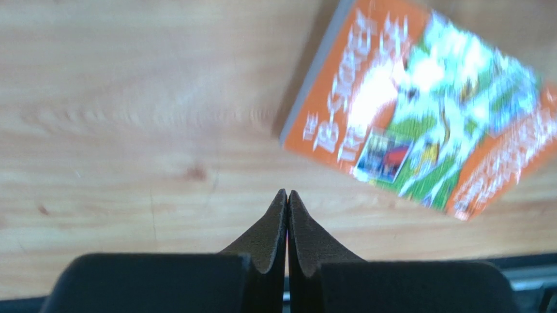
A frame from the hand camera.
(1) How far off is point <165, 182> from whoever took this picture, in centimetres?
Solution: 27.3 cm
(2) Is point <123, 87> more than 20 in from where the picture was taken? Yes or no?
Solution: no
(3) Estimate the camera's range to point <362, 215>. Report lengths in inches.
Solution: 12.0 in
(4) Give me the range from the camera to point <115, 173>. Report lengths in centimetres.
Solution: 26.6 cm
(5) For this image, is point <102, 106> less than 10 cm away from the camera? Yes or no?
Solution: no
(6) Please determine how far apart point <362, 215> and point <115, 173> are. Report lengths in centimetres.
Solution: 22.6 cm
